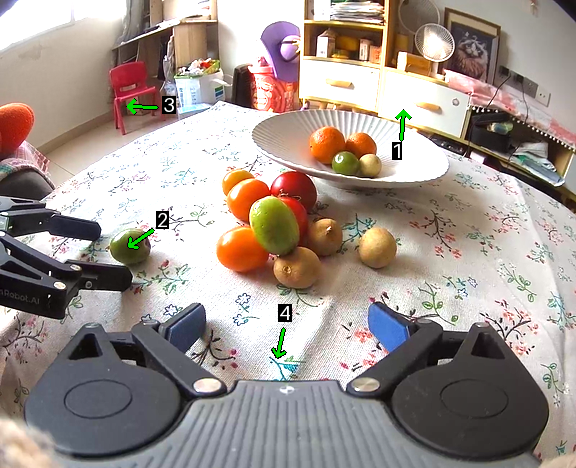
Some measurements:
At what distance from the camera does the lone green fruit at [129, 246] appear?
6.7 inches, roughly.

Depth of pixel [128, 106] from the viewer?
I'd estimate 72.1 inches.

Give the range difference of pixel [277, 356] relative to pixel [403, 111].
I'd say -32.1 inches.

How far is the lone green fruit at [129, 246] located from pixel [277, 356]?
Looks like 5.1 inches.

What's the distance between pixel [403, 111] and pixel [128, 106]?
It comes to 85.9 inches.

